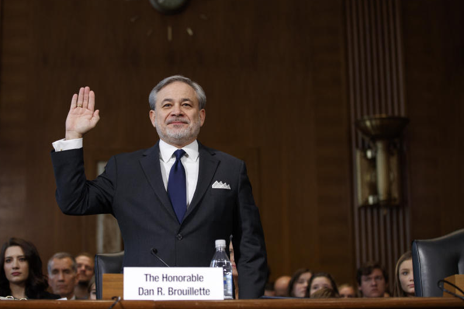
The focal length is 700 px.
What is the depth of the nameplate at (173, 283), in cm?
195.7
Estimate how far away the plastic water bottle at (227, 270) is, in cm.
237.0
